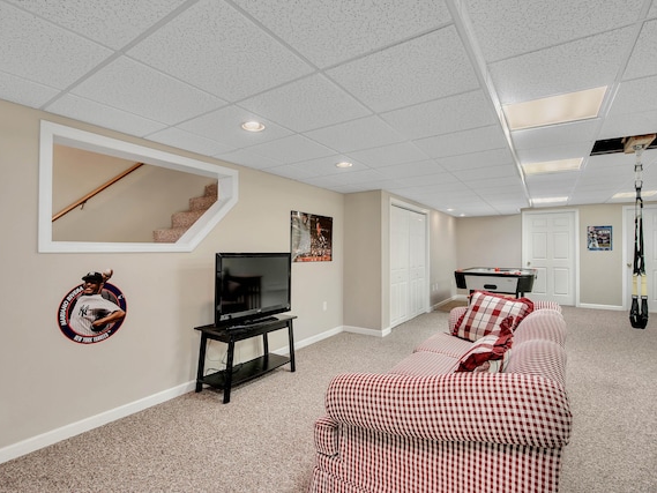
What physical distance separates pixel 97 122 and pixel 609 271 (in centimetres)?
879

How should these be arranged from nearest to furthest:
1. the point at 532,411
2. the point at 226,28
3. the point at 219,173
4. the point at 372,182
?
the point at 532,411, the point at 226,28, the point at 219,173, the point at 372,182

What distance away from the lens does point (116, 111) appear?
219 cm

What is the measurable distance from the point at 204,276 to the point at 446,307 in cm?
595

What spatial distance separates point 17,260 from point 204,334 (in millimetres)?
1418

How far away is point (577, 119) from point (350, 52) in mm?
1966

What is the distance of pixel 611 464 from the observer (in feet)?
6.84

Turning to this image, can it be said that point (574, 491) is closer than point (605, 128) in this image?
Yes

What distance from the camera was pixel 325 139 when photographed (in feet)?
9.02

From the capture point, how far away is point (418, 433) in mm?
1213

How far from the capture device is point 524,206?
7.09m

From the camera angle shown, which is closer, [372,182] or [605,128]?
[605,128]

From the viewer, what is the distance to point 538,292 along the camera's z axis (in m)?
7.76

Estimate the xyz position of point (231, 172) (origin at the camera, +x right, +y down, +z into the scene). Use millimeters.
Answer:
(-998, -756, 3463)

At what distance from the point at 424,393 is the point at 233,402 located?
2.14 meters

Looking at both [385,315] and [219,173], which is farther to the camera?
[385,315]

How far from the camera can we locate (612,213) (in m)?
7.07

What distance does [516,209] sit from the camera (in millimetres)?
7587

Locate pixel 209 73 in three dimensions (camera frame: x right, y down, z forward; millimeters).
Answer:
(-610, -885, 1725)

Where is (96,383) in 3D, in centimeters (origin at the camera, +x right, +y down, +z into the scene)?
(-170, 101, 244)

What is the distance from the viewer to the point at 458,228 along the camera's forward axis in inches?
362

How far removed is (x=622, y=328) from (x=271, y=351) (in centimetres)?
543

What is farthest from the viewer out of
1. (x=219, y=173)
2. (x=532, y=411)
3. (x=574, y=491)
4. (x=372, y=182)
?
(x=372, y=182)
